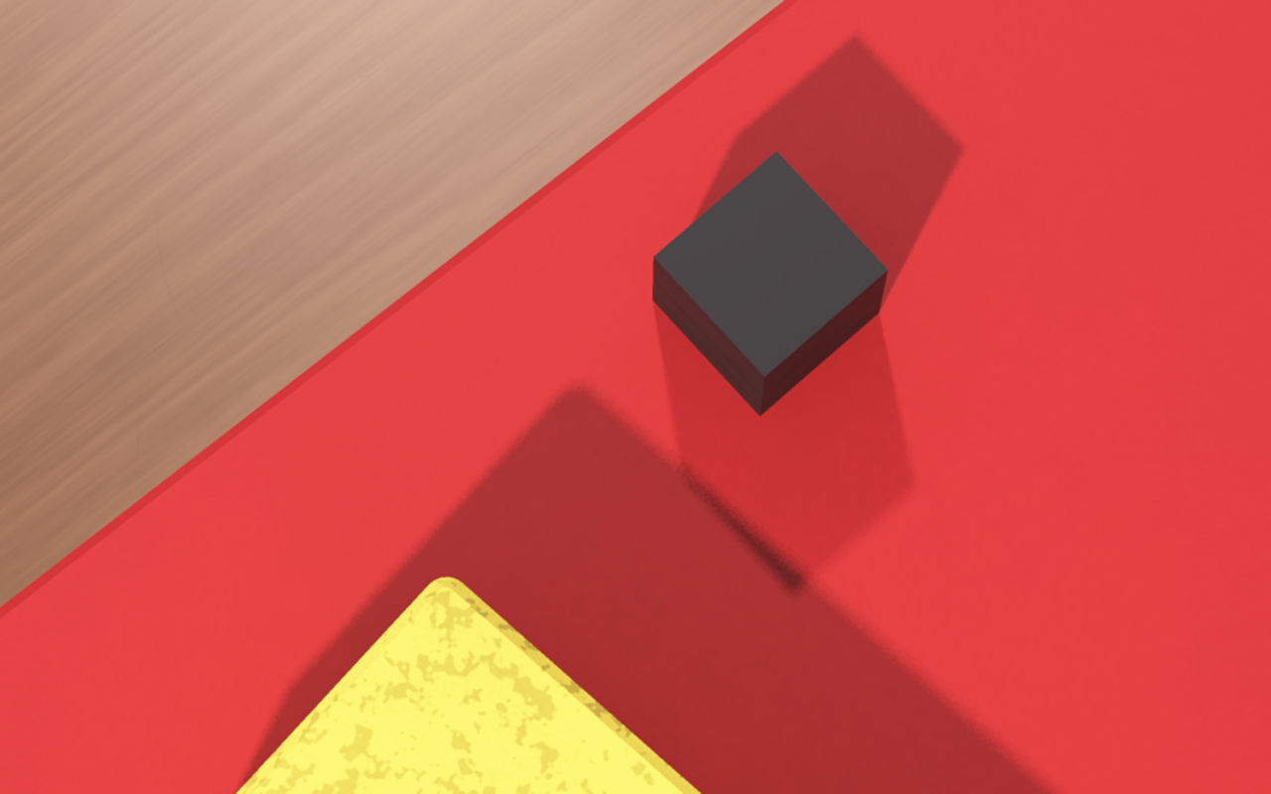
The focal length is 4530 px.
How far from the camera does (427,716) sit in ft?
2.191

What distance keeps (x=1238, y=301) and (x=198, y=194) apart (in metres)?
0.822

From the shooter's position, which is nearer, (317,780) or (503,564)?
(317,780)

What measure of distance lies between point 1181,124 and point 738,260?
82 mm

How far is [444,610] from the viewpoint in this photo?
2.204 ft

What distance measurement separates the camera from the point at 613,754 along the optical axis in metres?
0.666

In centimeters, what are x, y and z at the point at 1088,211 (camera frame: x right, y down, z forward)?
(7.3, -3.0, 72.8)

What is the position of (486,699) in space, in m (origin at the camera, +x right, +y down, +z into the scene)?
(-0.022, 0.045, 0.668)

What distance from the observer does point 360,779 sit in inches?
26.20

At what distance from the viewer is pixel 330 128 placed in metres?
1.514

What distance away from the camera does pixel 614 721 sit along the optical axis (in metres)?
0.669

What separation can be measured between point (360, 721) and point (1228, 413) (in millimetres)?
151

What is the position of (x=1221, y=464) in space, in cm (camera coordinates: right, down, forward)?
(9.3, 1.1, 71.8)

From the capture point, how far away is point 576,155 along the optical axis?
151.2 centimetres

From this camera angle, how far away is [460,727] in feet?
2.190

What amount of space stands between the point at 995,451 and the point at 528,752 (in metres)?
0.099

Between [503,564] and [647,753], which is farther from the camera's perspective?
[503,564]

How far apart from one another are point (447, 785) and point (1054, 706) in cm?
10.3

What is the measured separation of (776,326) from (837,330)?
0.053 ft

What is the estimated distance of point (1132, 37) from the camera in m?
0.735
